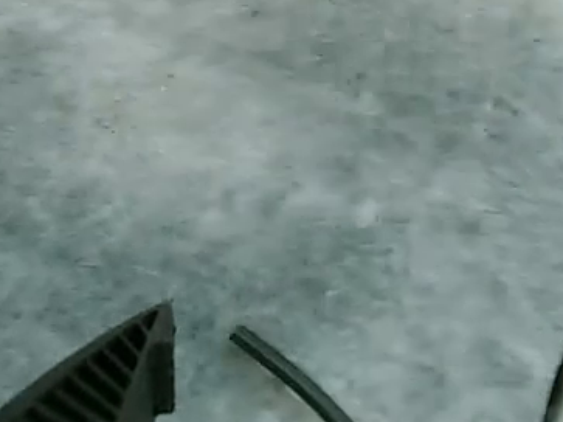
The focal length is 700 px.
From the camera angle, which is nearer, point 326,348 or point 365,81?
point 326,348

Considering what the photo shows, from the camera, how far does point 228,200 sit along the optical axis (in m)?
0.196

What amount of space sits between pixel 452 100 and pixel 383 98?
1.9cm

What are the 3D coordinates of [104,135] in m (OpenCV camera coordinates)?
(-0.053, -0.023, 0.205)

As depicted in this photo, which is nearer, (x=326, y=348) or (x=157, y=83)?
(x=326, y=348)

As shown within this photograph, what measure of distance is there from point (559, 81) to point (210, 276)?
11.2 centimetres

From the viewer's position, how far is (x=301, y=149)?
7.92 inches

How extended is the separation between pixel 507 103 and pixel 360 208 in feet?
0.171

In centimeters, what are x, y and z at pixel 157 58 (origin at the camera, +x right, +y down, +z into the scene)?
(-3.9, -4.8, 21.6)

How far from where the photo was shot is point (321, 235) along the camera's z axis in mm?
191

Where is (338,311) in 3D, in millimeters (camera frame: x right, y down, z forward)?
(15, 26, 182)

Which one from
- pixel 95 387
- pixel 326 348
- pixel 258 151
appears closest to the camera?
pixel 95 387

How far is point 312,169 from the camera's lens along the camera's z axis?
0.198 metres

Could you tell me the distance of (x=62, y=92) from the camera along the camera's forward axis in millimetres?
212

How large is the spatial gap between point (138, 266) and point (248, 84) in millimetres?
64

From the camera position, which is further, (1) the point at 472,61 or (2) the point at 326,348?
(1) the point at 472,61

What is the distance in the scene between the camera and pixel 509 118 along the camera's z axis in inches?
7.96

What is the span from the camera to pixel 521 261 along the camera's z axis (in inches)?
7.32

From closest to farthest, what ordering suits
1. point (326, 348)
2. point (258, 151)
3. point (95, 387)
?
point (95, 387) → point (326, 348) → point (258, 151)

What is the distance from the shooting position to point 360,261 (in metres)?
0.187

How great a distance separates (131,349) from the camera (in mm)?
118

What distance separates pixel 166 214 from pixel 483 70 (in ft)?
0.327
